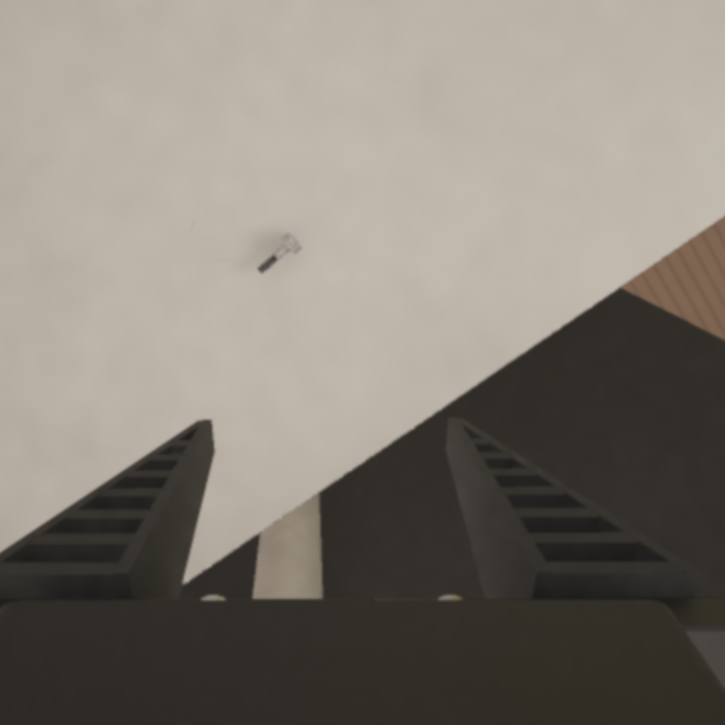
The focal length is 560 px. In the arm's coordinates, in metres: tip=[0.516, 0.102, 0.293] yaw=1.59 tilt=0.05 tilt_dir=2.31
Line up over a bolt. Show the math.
Bolt: at (280, 252)
Spot straight below the gripper: (316, 250)
Gap right in the picture: about -0.023 m
Gap up in the picture: about 0.001 m
Picture right, in the arm's axes = (cos(yaw), sin(yaw)) = (cos(1.59), sin(1.59)) = (-0.019, 1.000)
Picture up, in the arm's axes = (-sin(yaw), cos(yaw)) = (-1.000, -0.019)
Move = gap right * picture right + gap up * picture up = -0.023 * (-0.019, 1.000) + 0.001 * (-1.000, -0.019) = (-0.001, -0.023) m
New position = tip + move = (0.516, 0.102) + (-0.001, -0.023) = (0.515, 0.079) m
Length of the move = sqrt((-0.001)^2 + (-0.023)^2) = 0.023 m
Lined up already (within 0.02 m)? 0.023 >= 0.02, so no
